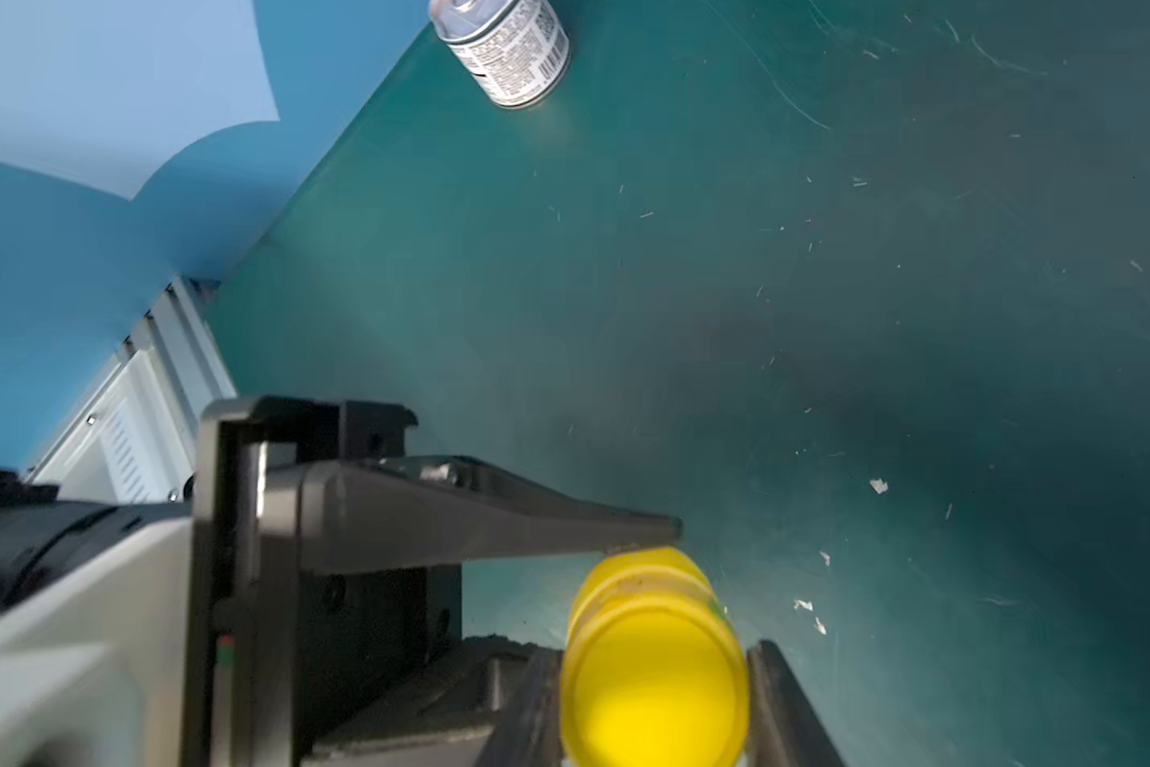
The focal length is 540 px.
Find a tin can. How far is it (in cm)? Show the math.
Location: (490, 10)
Endpoints: (453, 51), (547, 1)
Apparent span = √((547 - 453)² + (51 - 1)²) = 106 px
Actual span ≈ 7.0 cm
Depth = focal length · actual span / apparent span = 540 · 7.0 / 106 = 35.7 cm
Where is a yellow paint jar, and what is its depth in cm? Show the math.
Location: (656, 679)
Endpoints: (561, 679), (747, 679)
Apparent span = 747 - 561 = 186 px
Actual span ≈ 3.0 cm
Depth = focal length · actual span / apparent span = 540 · 3.0 / 186 = 8.7 cm
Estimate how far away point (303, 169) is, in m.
0.498
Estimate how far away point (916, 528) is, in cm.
23.3
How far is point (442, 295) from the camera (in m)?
0.374
